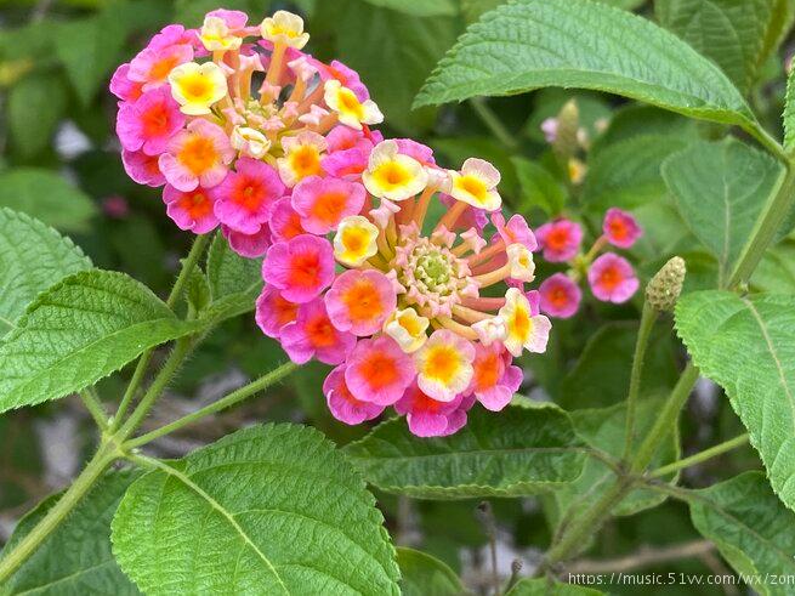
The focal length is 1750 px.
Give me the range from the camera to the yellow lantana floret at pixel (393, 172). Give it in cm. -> around 21.6 centimeters
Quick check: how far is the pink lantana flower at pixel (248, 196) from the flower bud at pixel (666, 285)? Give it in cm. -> around 5.8 centimeters
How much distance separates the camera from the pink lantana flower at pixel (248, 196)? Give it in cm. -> around 22.0 centimeters
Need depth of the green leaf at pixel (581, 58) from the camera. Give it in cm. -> around 23.9 centimeters
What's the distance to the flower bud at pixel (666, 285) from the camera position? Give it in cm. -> around 23.4 centimeters
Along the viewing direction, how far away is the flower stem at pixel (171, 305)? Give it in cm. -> around 23.3 centimeters
